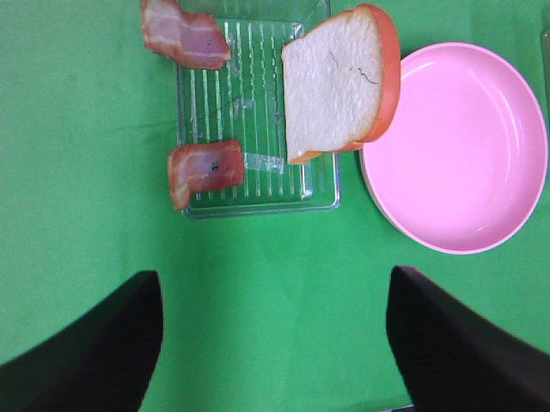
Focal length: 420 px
Q: I need to know whether the plate near column 455, row 172 is less than 900 mm from the hand's fingertips. Yes or no?
A: Yes.
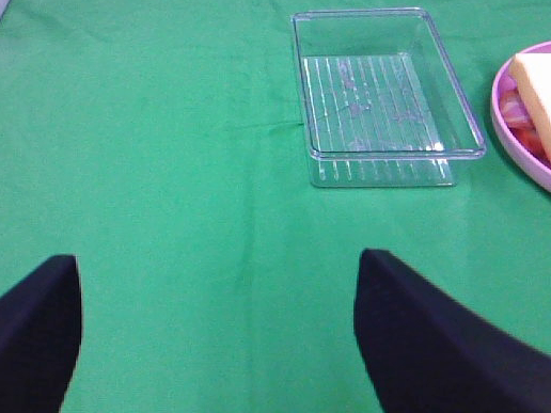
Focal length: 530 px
Q: I need to know whether the plate near column 539, row 173 is less than 900 mm from the hand's fingertips. Yes or no?
A: Yes.
